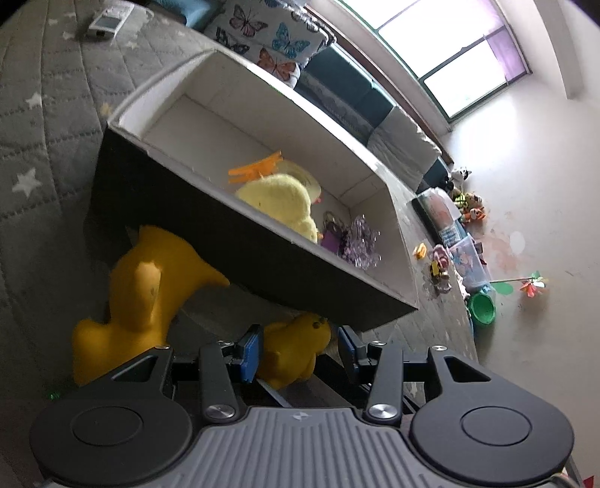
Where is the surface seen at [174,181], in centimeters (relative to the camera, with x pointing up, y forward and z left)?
(4.1, 12.4, 6.4)

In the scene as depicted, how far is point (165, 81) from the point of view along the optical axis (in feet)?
0.481

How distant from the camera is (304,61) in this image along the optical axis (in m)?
1.268

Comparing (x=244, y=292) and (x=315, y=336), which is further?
(x=244, y=292)

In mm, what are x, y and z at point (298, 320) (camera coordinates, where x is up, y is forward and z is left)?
(-39, 189, 3)

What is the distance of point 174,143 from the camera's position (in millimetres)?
214

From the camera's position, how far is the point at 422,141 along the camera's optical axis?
72.45 inches

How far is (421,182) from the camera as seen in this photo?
2208 millimetres

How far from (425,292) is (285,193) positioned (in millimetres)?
370

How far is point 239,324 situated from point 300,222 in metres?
0.086

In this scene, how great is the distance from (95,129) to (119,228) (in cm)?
10.1

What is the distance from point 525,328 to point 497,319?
0.257 m

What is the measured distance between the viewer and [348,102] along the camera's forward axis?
1676 millimetres

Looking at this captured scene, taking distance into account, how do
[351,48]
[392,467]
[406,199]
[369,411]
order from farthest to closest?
[351,48]
[406,199]
[369,411]
[392,467]

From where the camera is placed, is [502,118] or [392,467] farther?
[502,118]

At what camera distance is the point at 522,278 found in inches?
63.97

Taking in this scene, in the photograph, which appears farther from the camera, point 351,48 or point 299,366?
point 351,48

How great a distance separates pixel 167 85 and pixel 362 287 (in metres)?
0.213

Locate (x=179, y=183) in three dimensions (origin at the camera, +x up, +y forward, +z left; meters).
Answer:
(0.040, 0.125, 0.061)

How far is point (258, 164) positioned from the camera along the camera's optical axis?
0.211 meters

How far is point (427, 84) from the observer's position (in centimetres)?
223.3

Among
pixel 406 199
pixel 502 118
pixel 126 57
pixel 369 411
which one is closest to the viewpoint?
pixel 369 411

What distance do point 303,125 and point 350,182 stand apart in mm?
101
